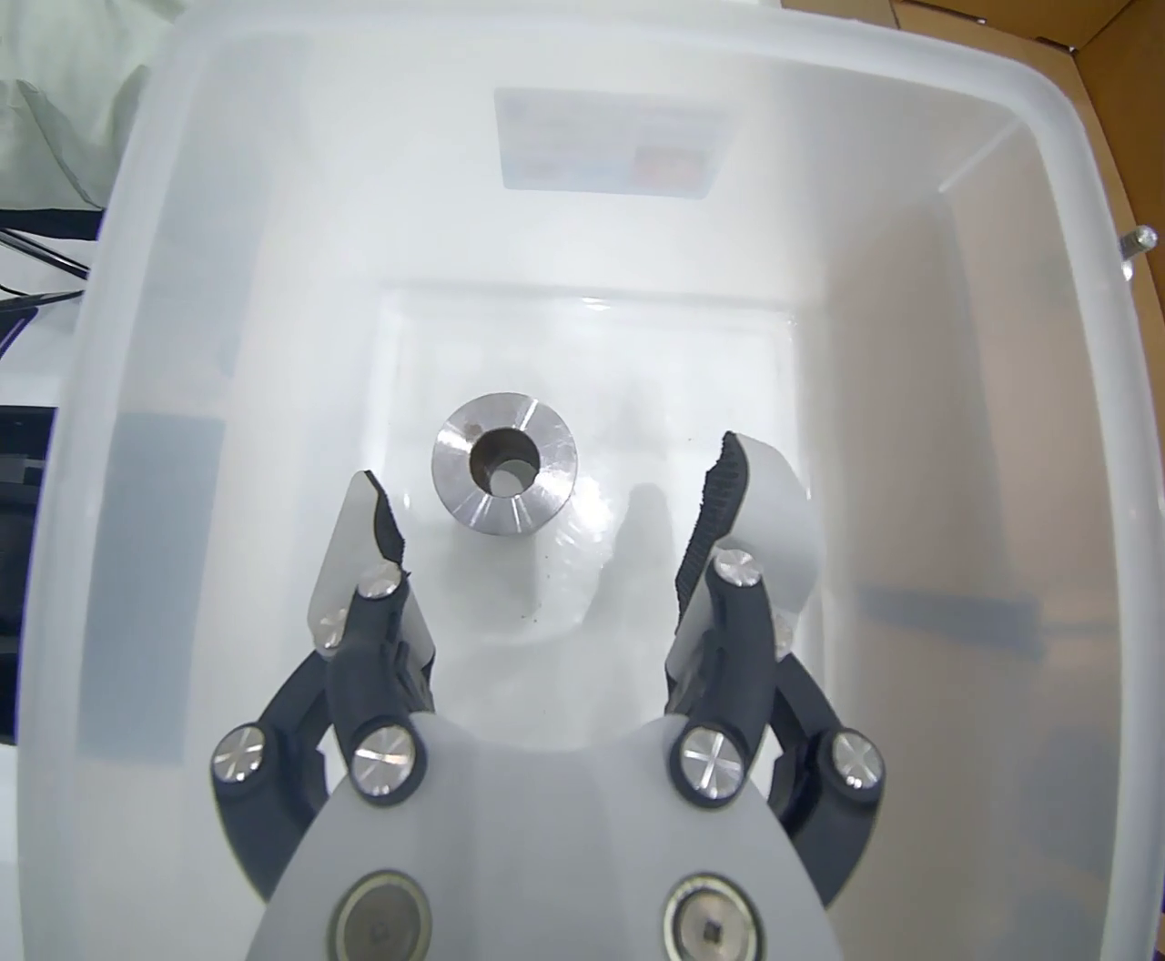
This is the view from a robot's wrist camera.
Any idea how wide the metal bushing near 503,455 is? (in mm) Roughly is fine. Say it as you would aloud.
thirty-seven millimetres

